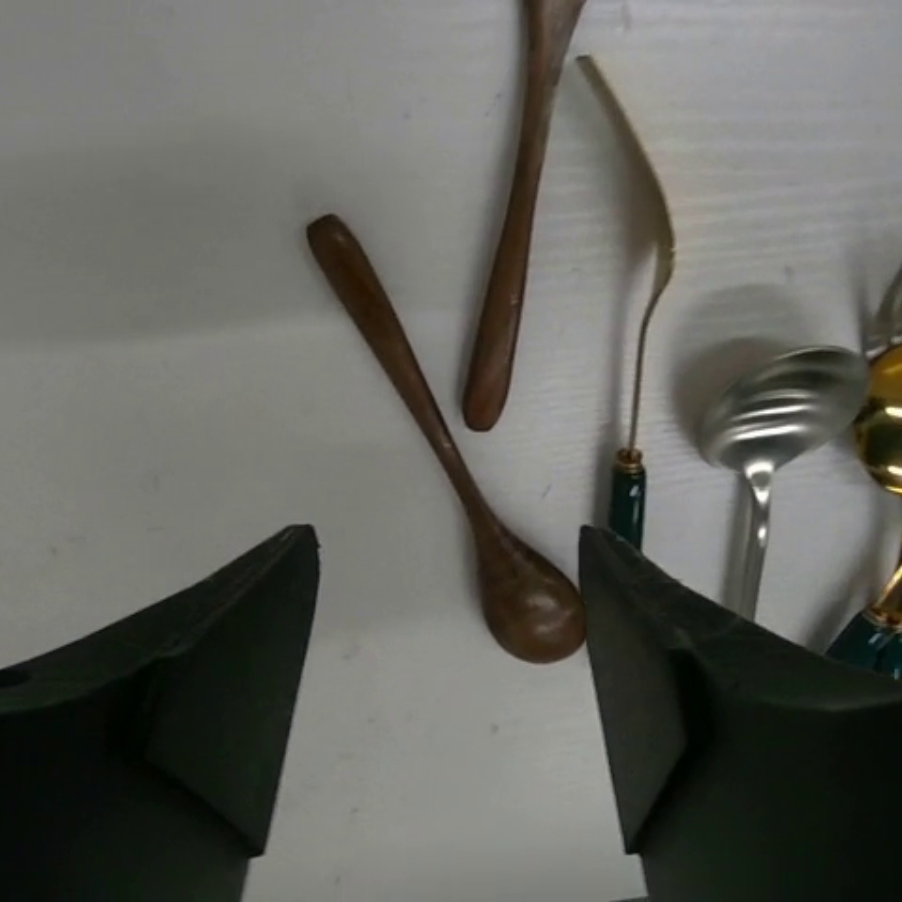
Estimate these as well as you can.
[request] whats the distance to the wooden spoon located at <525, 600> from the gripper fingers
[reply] The wooden spoon located at <525, 600> is 0.092 m away.
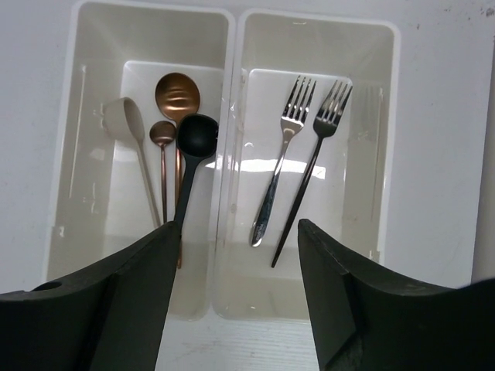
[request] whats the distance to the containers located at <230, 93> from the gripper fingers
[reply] The containers located at <230, 93> is 0.149 m away.
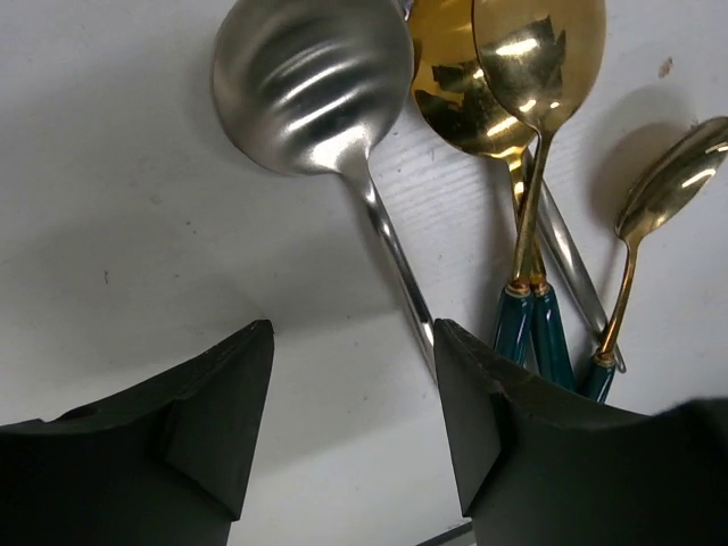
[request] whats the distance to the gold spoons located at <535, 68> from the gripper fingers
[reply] The gold spoons located at <535, 68> is 0.093 m away.
